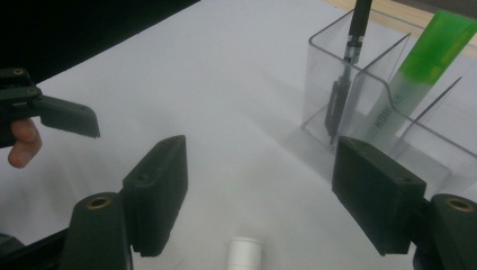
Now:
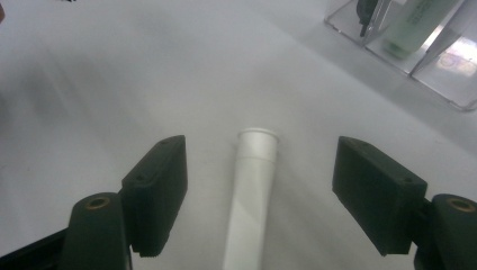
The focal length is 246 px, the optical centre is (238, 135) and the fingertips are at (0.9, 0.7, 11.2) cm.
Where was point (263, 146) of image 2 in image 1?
[250, 255]
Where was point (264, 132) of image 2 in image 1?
[251, 241]
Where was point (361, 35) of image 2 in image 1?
[331, 143]
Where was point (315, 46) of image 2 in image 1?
[294, 150]
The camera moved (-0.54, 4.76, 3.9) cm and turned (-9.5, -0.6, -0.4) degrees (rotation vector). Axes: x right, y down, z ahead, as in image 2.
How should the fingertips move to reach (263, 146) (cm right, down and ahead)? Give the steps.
Match in image 1: (250, 255)
Lens distortion: small
With the camera's turn undone = (250, 255) rotated by (9.5, 0.6, 0.4) degrees = (251, 208)
Parallax in y = 208 - 146 = 62 px
Pixels from centre = 208 - 135 = 73 px
Depth = (focal length · move down - pixels from centre · move ahead) / parallax = (246 · 4.76 - 73 · 3.9) / 62 = (1170.96 - 284.7) / 62 = 886.26 / 62 = 14.3 cm
Right of the camera = (x - centre x) · depth / focal length = (263 - 238) · 14.3 / 246 = 1.5 cm
Down from the camera = (y - centre y) · depth / focal length = (146 - 135) · 14.3 / 246 = 0.6 cm
From the fingertips = (right, down, depth) - fingertips = (1.5, 0.6, 14.3) - (0.9, 0.7, 11.2) = (0.6, -0.1, 3.1) cm
Would closing now pinch that exact spot? no
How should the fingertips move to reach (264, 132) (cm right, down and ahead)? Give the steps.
Match in image 1: (251, 241)
Lens distortion: small
With the camera's turn undone = (251, 241) rotated by (9.5, 0.6, 0.4) degrees = (252, 196)
Parallax in y = 196 - 132 = 64 px
Pixels from centre = 196 - 135 = 61 px
Depth = (focal length · move down - pixels from centre · move ahead) / parallax = (246 · 4.76 - 61 · 3.9) / 64 = (1170.96 - 237.9) / 64 = 933.06 / 64 = 14.6 cm
Right of the camera = (x - centre x) · depth / focal length = (264 - 238) · 14.6 / 246 = 1.5 cm
Down from the camera = (y - centre y) · depth / focal length = (132 - 135) · 14.6 / 246 = -0.2 cm
From the fingertips = (right, down, depth) - fingertips = (1.5, -0.2, 14.6) - (0.9, 0.7, 11.2) = (0.6, -0.9, 3.4) cm
Would closing now pinch that exact spot? no
